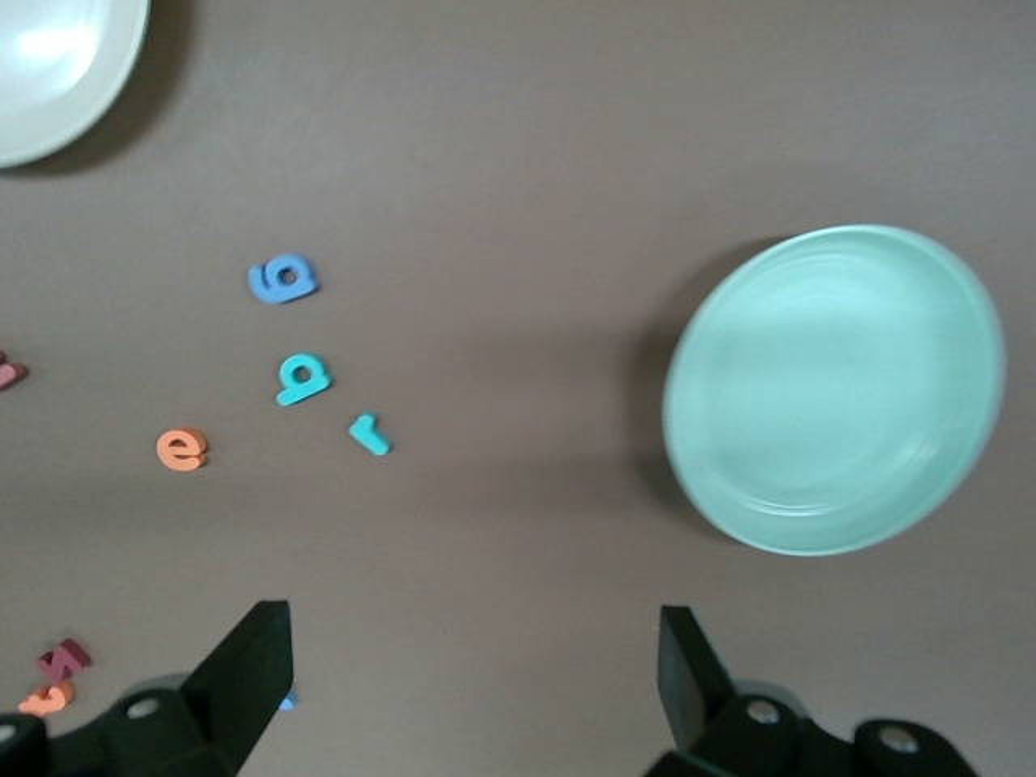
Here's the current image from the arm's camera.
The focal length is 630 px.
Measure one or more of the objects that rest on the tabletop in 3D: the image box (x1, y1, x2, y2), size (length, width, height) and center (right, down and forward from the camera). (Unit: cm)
mint green plate: [662, 225, 1005, 555], [19.5, 19.3, 2.3], [18.4, 0.5, 37.3] cm

